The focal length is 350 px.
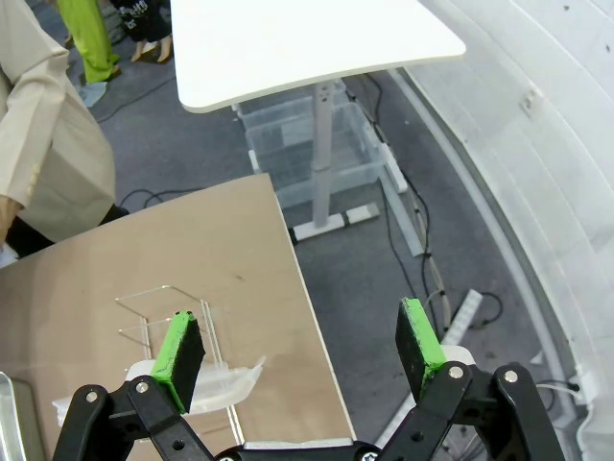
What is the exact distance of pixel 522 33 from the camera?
82.7 cm

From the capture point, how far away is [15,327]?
386mm

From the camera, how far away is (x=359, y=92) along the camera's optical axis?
168.5 centimetres

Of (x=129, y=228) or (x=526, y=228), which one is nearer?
(x=129, y=228)

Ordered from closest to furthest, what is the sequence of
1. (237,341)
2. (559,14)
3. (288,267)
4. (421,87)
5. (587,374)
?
(237,341)
(288,267)
(559,14)
(587,374)
(421,87)

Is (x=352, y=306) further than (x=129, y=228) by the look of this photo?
Yes

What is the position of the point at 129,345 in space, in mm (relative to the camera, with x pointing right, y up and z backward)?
(-230, -139, -389)

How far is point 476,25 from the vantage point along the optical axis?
3.257 ft

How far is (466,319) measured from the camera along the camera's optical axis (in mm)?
1146

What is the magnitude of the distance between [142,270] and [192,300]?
0.088 metres

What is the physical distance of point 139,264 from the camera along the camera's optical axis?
0.443 m

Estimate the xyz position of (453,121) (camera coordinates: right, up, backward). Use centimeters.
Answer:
(61.6, 49.4, -136.8)

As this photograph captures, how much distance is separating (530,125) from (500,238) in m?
0.494

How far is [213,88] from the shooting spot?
2.002 ft

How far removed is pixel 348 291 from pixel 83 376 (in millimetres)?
959

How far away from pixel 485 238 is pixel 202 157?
50.47 inches

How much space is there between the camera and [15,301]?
0.406 m
